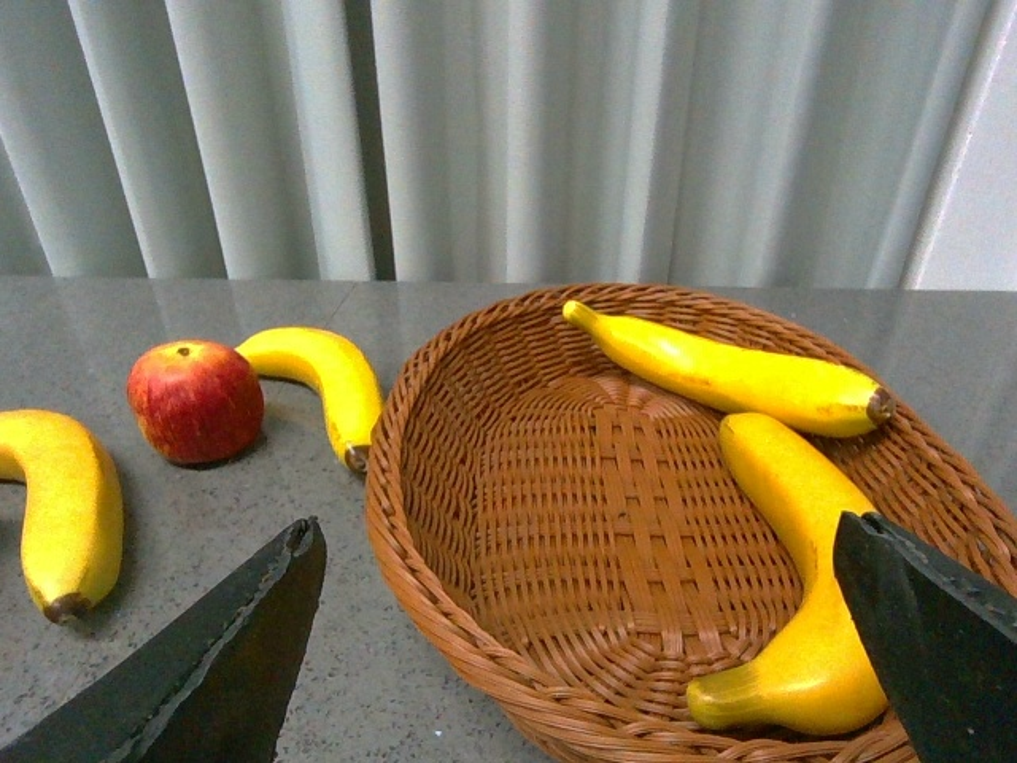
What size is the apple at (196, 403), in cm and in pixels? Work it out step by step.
Real size ≈ 7.3 cm
Endpoints: (176, 341), (216, 460)
Size in the image = √((216 − 176)² + (460 − 341)²) = 126 px
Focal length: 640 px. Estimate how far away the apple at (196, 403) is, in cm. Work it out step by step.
Distance from the camera = focal length × real size / size in the image = 640 × 7.3 / 126 = 37.1 cm
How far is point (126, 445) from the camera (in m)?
0.390
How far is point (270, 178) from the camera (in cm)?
63.3
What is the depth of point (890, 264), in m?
0.630
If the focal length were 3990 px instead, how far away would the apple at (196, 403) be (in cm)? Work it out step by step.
Distance from the camera = focal length × real size / size in the image = 3990 × 7.3 / 126 = 231.2 cm
